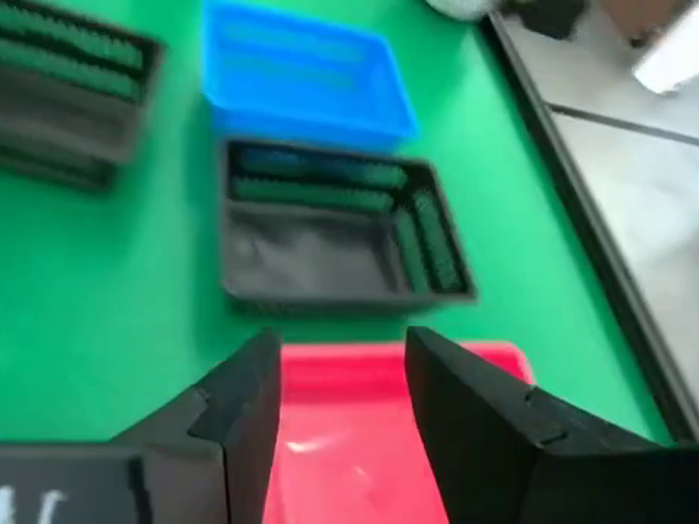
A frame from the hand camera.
Input: How far must the arm move sideways so the gripper is aligned with the blue basket near (x=303, y=80), in centimeters?
Output: left: 0.6
Input: What distance along the pointing axis separates the jaws from the black basket near (x=340, y=237), in centimeters? Just the number.
Output: 22.0
